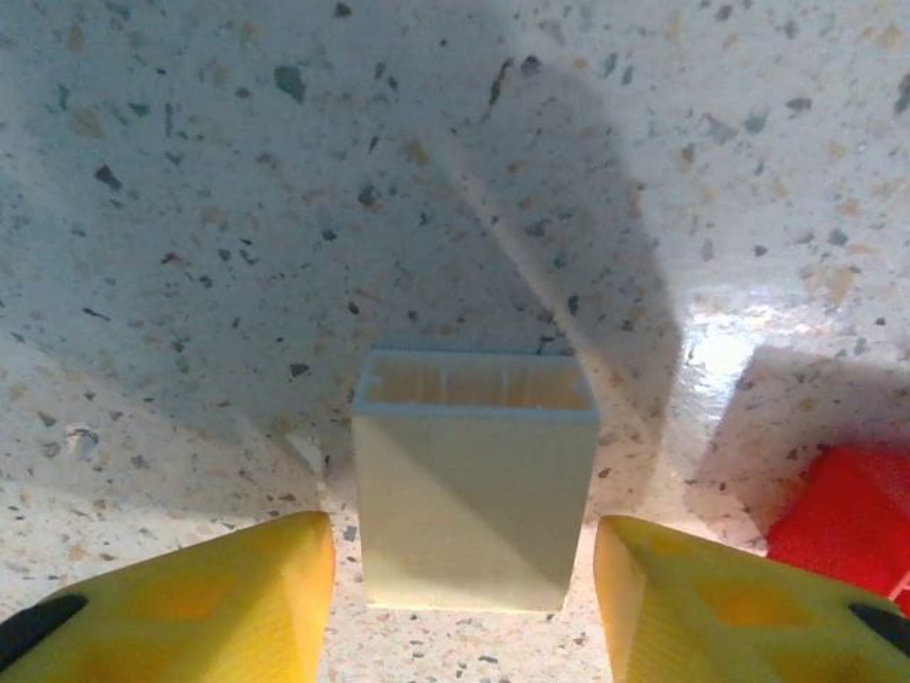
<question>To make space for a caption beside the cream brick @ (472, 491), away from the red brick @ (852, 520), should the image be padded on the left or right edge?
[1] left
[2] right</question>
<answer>[1]</answer>
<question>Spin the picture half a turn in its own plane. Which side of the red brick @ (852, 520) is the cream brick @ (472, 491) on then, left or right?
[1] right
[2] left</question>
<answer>[1]</answer>
